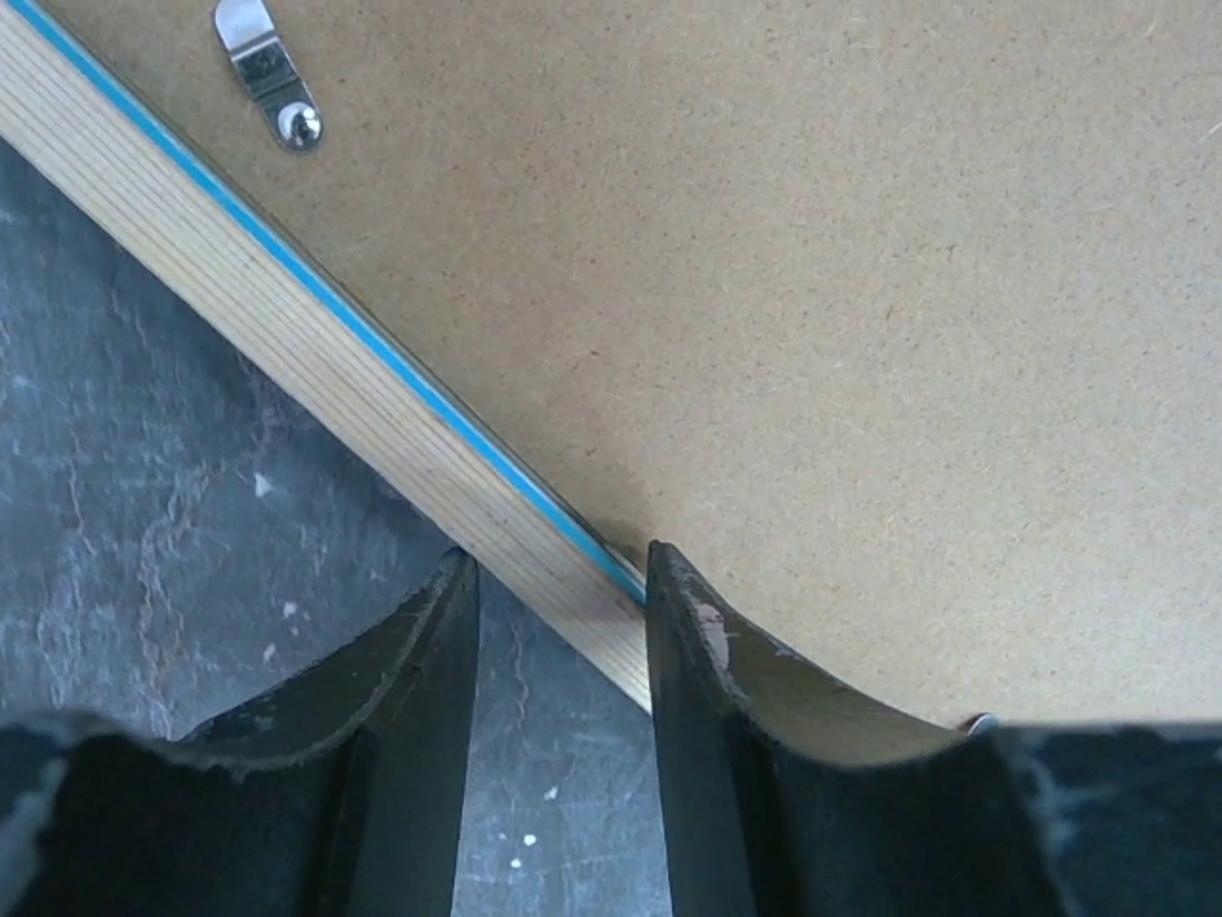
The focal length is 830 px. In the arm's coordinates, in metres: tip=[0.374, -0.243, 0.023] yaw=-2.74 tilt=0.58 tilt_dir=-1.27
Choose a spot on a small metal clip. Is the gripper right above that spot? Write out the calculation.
Small metal clip: pixel (273, 94)
Spot straight below the gripper: (559, 560)
Error right in the image ≈ -0.044 m
Error up in the image ≈ 0.078 m
Image right, in the arm's axes = (cos(yaw), sin(yaw)) = (cos(-2.74), sin(-2.74)) = (-0.920, -0.391)
Image up, in the arm's axes = (-sin(yaw), cos(yaw)) = (0.391, -0.920)
Move = error right · image right + error up · image up = -0.044 · (-0.920, -0.391) + 0.078 · (0.391, -0.920) = (0.071, -0.055) m
New position = tip + move = (0.374, -0.243) + (0.071, -0.055) = (0.445, -0.298) m
Length of the move = √(0.071² + (-0.055)²) = 0.090 m
Lined up (within 0.02 m)? 0.090 ≥ 0.02, so no
